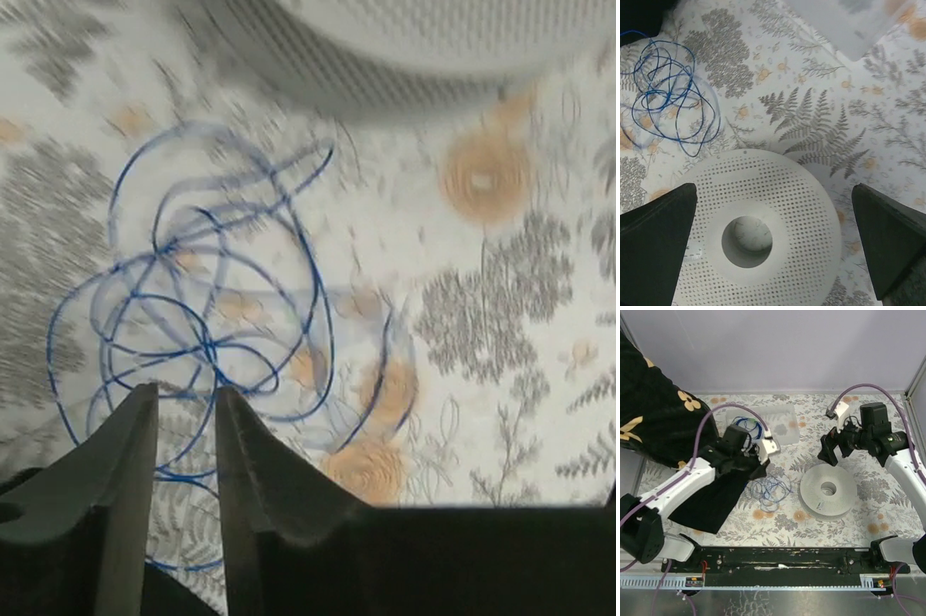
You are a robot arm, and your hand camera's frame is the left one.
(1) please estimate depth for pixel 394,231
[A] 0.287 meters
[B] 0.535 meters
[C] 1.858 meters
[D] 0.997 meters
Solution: [A] 0.287 meters
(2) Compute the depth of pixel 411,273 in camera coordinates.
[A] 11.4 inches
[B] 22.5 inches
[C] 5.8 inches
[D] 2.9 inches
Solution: [A] 11.4 inches
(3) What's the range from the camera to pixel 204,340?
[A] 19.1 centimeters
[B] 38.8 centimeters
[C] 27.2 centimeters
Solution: [C] 27.2 centimeters
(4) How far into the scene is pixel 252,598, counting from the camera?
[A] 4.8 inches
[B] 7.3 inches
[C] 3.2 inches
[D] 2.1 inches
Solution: [C] 3.2 inches
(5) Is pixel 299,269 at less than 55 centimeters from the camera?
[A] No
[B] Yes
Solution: [B] Yes
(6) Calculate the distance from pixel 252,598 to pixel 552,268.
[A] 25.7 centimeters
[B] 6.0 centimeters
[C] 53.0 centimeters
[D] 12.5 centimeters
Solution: [A] 25.7 centimeters
